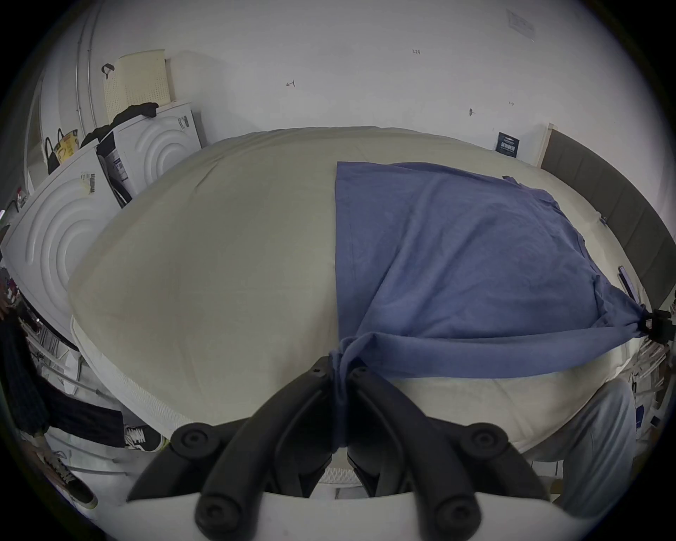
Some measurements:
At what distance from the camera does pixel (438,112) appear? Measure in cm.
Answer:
Around 76 cm.
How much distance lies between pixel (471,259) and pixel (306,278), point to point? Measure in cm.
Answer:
Straight line: 19 cm.
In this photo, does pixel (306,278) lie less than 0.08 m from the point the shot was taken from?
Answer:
no
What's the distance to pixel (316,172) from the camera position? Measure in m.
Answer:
About 0.38 m.
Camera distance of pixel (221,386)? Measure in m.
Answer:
It's 0.13 m away.
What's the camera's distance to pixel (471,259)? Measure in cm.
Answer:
Close to 20 cm.
